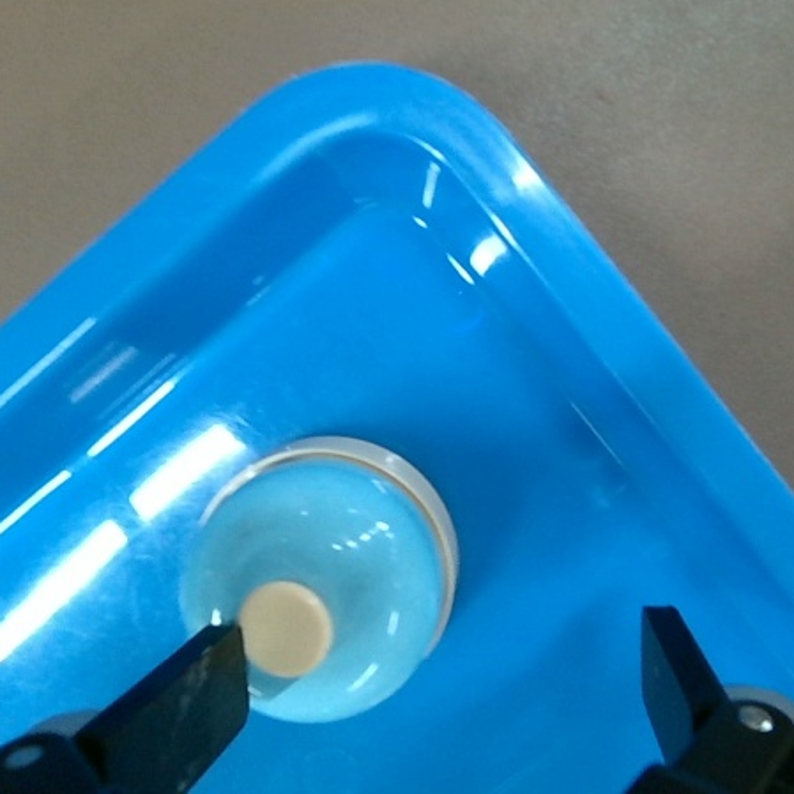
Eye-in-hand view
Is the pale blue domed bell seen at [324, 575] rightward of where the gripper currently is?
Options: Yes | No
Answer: No
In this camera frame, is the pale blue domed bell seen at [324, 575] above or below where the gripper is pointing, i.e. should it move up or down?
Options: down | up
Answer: up
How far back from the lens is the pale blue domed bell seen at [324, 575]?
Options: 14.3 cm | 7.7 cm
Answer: 14.3 cm
